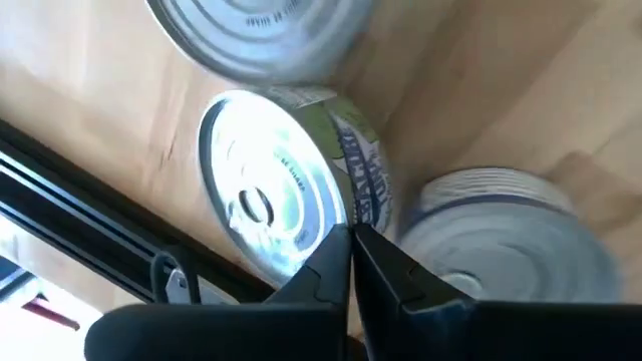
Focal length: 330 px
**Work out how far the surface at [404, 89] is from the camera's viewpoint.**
14.0 cm

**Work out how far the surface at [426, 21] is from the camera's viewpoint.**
12.5 cm

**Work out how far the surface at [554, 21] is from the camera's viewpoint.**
11.4 cm

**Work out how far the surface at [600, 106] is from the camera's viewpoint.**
12.3 cm

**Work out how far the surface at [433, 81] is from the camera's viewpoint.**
13.5 cm

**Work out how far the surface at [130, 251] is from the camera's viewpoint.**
24.2 cm

